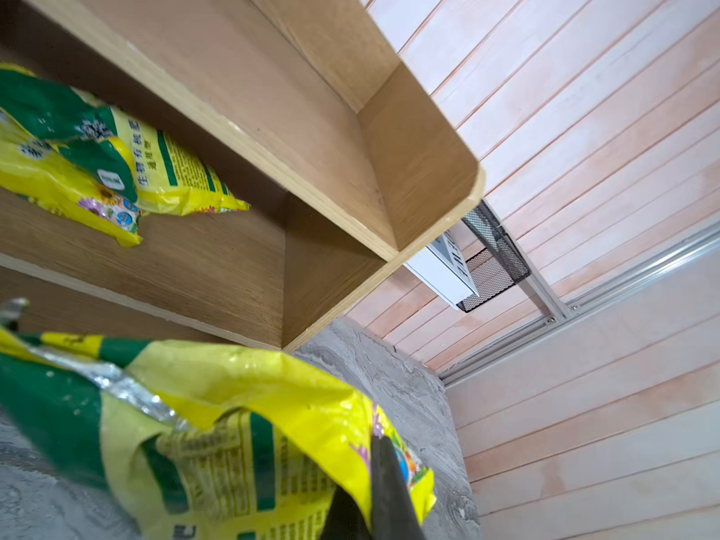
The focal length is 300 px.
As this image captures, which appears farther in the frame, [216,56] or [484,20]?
[484,20]

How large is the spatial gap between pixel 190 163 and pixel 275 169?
0.140 meters

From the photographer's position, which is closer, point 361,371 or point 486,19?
point 486,19

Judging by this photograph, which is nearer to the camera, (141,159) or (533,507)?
(141,159)

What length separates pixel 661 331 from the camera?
2.063ft

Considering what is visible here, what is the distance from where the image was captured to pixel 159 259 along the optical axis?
0.839ft

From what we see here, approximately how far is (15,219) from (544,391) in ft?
3.024

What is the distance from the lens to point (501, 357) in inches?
32.65

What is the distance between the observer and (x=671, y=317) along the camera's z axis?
2.059ft

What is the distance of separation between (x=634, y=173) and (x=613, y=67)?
20.7 centimetres

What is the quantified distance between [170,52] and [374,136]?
0.710ft

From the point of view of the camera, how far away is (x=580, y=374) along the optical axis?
0.697 metres

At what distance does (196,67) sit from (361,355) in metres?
0.580

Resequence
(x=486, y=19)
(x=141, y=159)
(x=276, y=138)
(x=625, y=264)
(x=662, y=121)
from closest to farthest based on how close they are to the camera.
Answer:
(x=276, y=138), (x=141, y=159), (x=486, y=19), (x=662, y=121), (x=625, y=264)

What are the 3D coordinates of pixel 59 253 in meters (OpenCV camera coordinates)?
(-0.199, -0.010, 0.209)

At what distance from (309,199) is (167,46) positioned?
9.1 centimetres

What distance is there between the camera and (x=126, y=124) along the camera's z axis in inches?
8.86

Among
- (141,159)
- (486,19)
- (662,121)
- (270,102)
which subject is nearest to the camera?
(270,102)

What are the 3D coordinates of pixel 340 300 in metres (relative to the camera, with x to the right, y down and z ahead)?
(-0.016, 0.025, 0.256)

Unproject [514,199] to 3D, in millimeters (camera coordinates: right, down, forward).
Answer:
(297, -124, 571)

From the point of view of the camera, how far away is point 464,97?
45.4 cm

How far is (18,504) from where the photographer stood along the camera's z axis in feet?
0.802

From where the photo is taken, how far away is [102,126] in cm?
20.7
